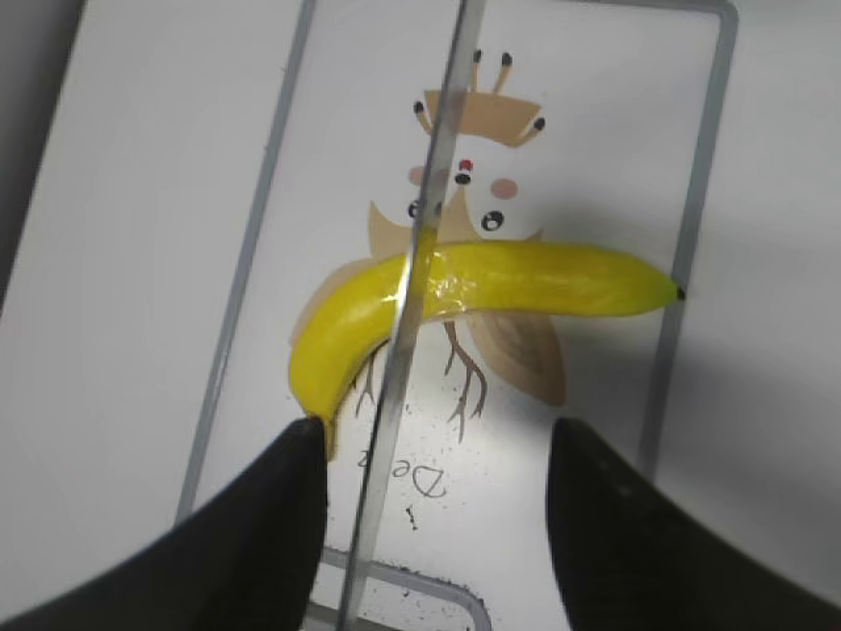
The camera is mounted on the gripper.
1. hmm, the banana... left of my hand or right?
That's right.
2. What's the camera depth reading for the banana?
Somewhere near 26.9 cm.
